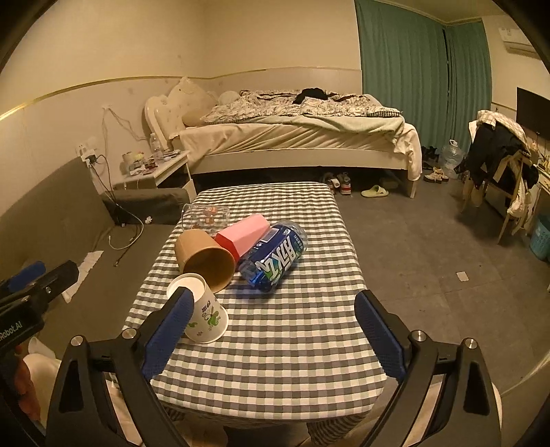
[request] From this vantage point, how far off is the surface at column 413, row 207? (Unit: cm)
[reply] I'd estimate 140.6 centimeters.
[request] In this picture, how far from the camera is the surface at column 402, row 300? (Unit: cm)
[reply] Roughly 80.3 centimeters from the viewpoint.
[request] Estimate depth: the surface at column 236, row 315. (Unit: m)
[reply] The surface at column 236, row 315 sits about 0.288 meters away.
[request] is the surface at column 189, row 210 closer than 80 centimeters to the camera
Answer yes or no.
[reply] yes
